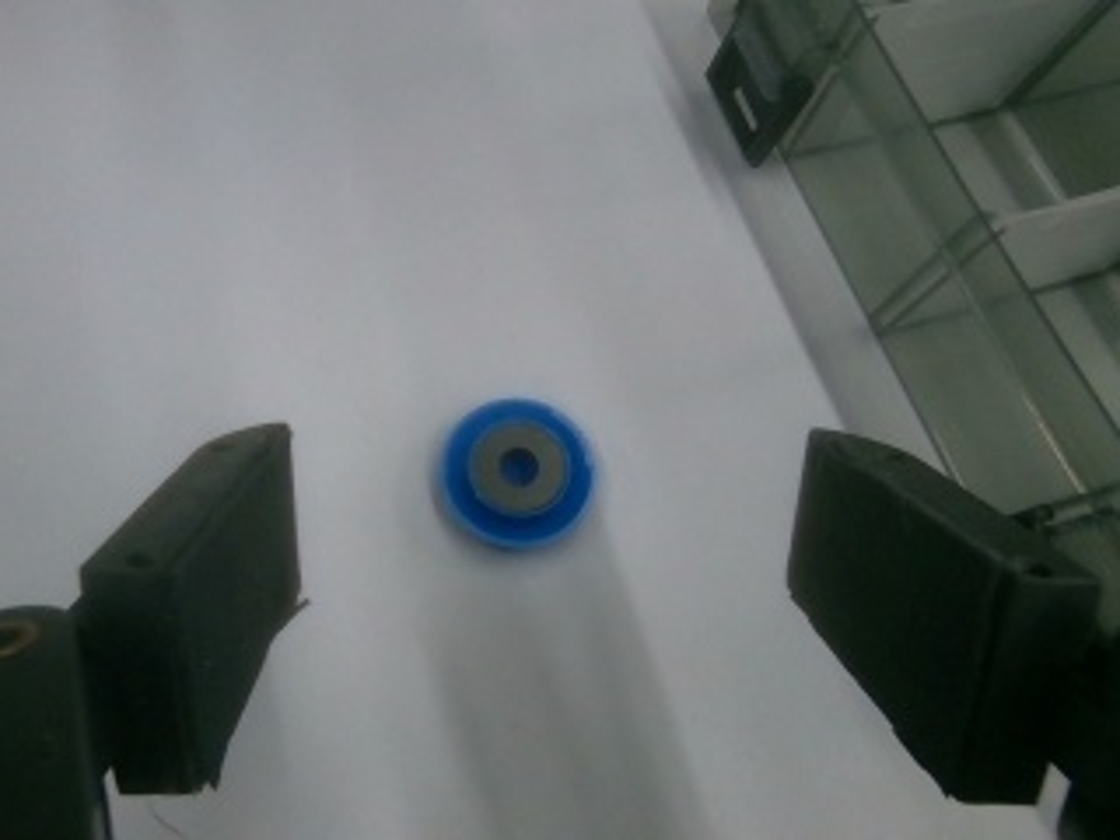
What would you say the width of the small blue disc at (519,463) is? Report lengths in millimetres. 28 millimetres wide.
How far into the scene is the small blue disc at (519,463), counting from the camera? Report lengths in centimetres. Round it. The camera is 14 centimetres from the small blue disc at (519,463).
